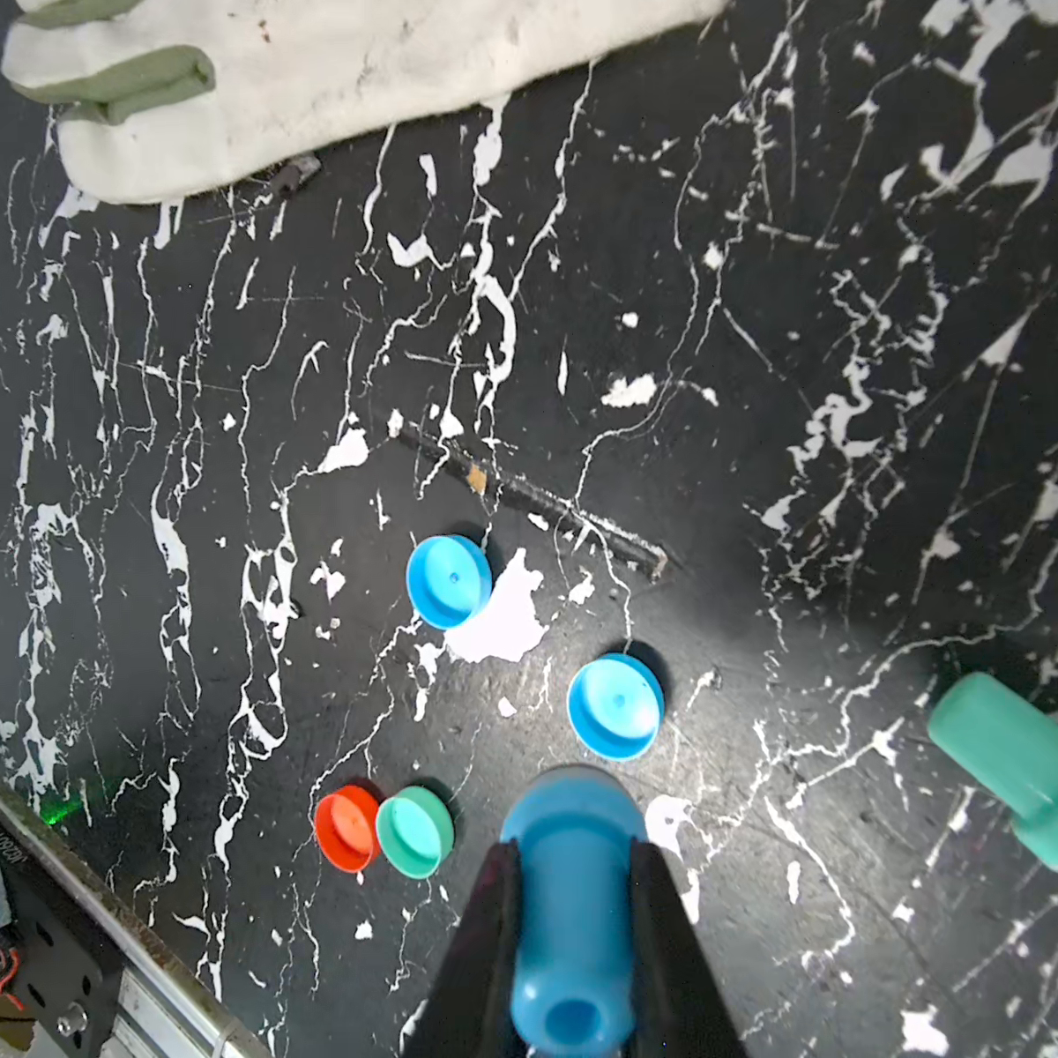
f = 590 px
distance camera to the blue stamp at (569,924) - 7.6 cm
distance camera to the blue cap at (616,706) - 16.5 cm
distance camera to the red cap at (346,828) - 21.3 cm
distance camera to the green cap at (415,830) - 20.0 cm
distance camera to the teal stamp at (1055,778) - 11.1 cm
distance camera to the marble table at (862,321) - 13.4 cm
